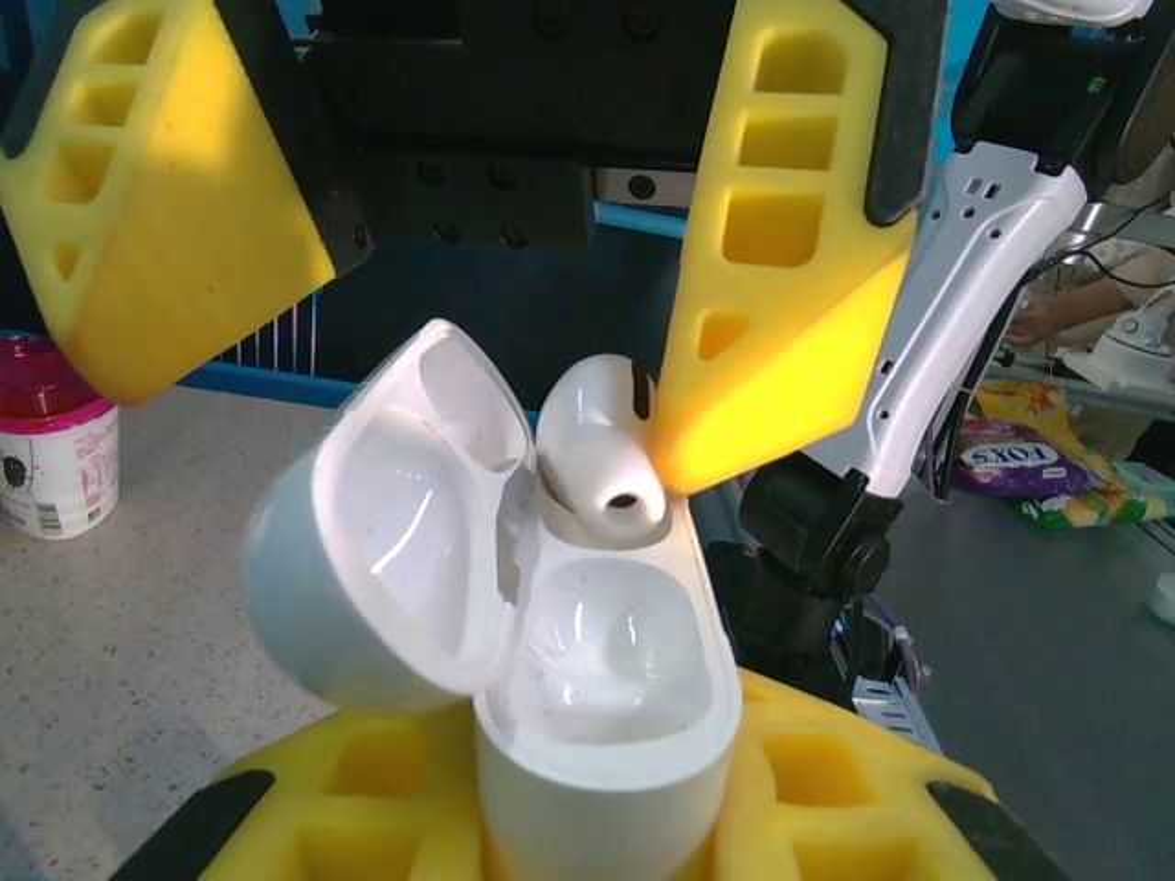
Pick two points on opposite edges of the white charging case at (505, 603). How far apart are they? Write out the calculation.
Real size: about 4.0 cm
Opposite edges: (321, 436), (721, 799)
Size in pixels = sqrt((721 - 321)^2 + (799 - 436)^2) = 540 px
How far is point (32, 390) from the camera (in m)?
0.407
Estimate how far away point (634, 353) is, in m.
0.736
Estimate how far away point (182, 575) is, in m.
0.454
